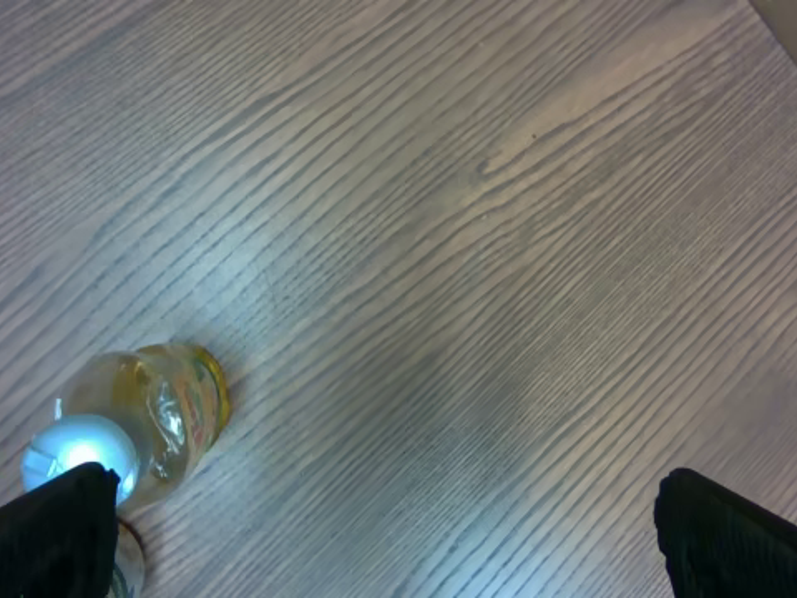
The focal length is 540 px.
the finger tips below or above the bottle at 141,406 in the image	below
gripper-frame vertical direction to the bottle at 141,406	down
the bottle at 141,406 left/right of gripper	left
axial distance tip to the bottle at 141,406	8.2 cm
